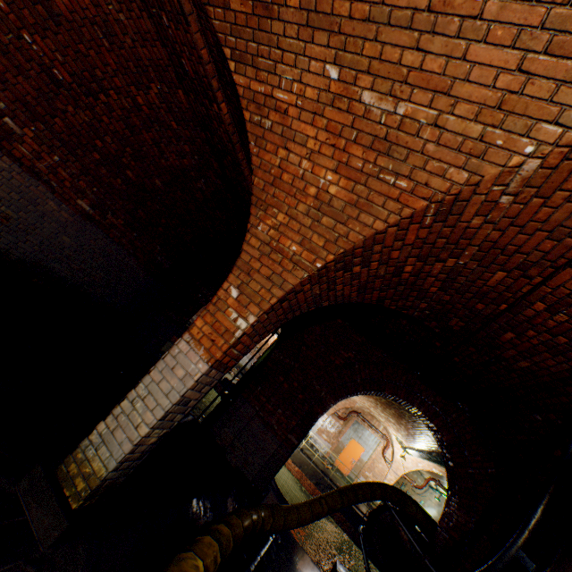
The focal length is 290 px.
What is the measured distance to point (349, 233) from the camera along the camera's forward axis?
2.60 meters

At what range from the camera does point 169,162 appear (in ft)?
19.2

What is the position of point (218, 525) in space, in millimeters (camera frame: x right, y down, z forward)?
(-898, 3192, 3805)

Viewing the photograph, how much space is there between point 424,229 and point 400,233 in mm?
190

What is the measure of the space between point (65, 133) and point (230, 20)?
3.88 metres

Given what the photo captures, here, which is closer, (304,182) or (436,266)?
(304,182)

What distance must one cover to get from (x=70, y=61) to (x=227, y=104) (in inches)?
99.0

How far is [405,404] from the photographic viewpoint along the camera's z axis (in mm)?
6945

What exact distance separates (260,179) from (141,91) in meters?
3.26

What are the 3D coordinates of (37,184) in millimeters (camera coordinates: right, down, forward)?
(-4383, -1793, 5055)

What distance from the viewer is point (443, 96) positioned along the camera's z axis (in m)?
1.90

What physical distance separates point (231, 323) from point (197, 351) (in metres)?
0.43

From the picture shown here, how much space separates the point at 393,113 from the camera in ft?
7.05

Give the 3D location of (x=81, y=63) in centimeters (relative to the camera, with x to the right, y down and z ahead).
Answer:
(-304, -331, 426)

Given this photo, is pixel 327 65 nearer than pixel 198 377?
Yes

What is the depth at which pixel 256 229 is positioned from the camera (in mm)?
3100

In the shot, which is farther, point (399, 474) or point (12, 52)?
point (399, 474)

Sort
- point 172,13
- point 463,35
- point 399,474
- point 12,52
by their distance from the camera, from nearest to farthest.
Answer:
point 463,35
point 172,13
point 12,52
point 399,474

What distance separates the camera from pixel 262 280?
2959 mm

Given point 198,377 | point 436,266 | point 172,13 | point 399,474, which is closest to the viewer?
point 198,377

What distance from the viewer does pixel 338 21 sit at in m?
2.10

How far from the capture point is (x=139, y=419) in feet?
8.70

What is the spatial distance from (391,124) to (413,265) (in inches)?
55.9
